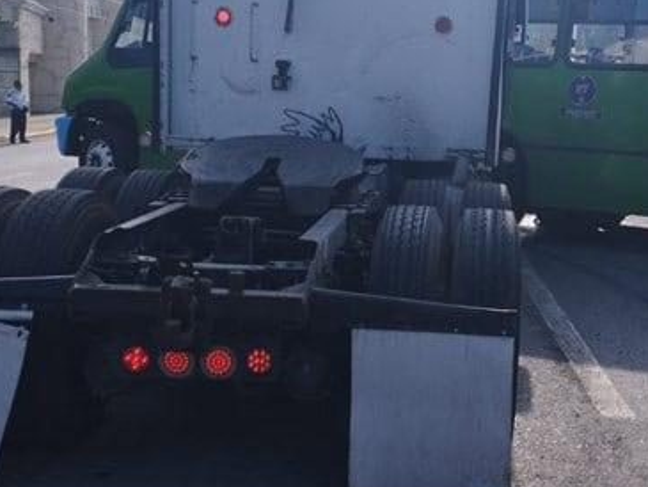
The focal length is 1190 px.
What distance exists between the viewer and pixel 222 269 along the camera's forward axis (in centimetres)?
464

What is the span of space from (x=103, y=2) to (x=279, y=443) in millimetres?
64035

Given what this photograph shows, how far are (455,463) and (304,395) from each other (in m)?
0.72

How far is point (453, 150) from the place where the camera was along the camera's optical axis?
713 centimetres

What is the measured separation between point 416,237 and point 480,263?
286 millimetres

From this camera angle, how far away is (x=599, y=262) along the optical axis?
11398 millimetres

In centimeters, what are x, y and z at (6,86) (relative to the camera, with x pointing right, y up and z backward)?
(-1142, 570, -4392)

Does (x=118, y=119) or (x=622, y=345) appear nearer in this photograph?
(x=622, y=345)

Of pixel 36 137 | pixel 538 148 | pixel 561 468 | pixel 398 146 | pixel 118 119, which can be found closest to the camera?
pixel 561 468

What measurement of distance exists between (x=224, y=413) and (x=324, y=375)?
1.63m

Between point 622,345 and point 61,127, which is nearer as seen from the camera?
point 622,345

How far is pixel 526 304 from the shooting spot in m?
9.13

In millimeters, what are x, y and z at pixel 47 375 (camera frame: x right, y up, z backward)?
(-1172, -560, -5216)

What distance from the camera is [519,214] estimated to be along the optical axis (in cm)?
1289

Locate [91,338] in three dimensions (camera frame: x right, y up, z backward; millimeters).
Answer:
(-926, -378, -4886)

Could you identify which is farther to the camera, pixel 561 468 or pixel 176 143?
pixel 176 143

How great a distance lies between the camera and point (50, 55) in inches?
2112

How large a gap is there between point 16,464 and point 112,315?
1.26 metres

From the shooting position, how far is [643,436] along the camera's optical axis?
19.2 feet

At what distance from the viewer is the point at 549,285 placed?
33.1 ft

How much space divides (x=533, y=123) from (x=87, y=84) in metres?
5.59

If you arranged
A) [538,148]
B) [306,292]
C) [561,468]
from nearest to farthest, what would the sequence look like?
1. [306,292]
2. [561,468]
3. [538,148]

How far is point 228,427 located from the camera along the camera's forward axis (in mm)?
5947
